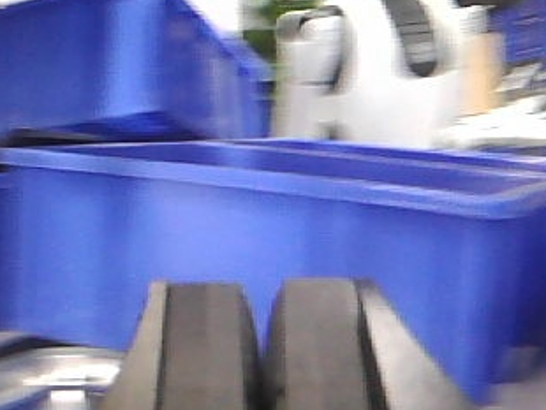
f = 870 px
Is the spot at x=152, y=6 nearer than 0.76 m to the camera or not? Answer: No
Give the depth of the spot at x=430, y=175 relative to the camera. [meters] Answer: 0.946 m
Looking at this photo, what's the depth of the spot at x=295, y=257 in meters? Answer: 0.681 m
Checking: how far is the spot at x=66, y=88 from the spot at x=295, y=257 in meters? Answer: 0.475 m
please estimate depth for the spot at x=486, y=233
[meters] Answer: 0.616 m
